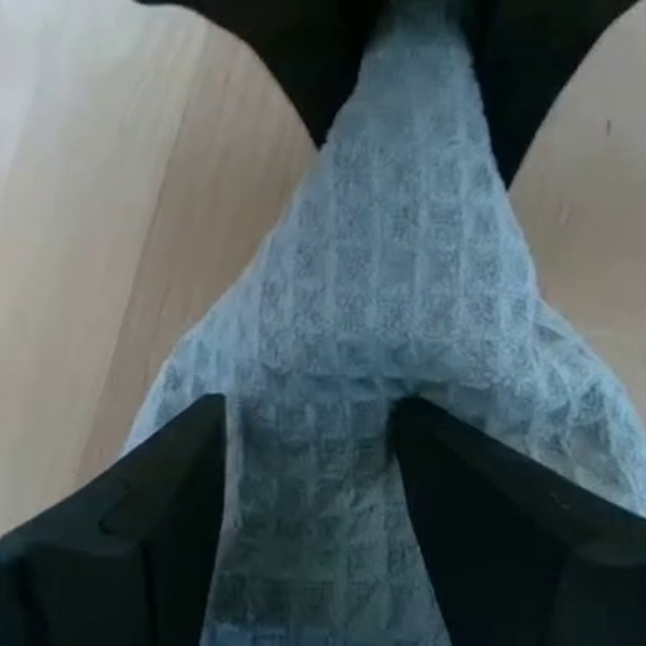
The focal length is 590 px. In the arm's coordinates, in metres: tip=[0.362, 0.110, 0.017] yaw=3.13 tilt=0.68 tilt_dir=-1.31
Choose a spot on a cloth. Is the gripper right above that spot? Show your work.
Cloth: pixel (383, 307)
Going straight down, the gripper lands at: (321, 425)
Offset right in the image ≈ 0.013 m
Offset up in the image ≈ 0.019 m
Image right, in the arm's axes = (cos(yaw), sin(yaw)) = (cos(3.13), sin(3.13)) = (-1.000, 0.012)
Image up, in the arm's axes = (-sin(yaw), cos(yaw)) = (-0.012, -1.000)
Move = offset right * image right + offset up * image up = 0.013 * (-1.000, 0.012) + 0.019 * (-0.012, -1.000) = (-0.013, -0.019) m
Target = tip + move = (0.362, 0.110) + (-0.013, -0.019) = (0.349, 0.091) m
Length of the move = sqrt((-0.013)^2 + (-0.019)^2) = 0.023 m
Lined up (within 0.02 m)? 0.023 >= 0.02, so no
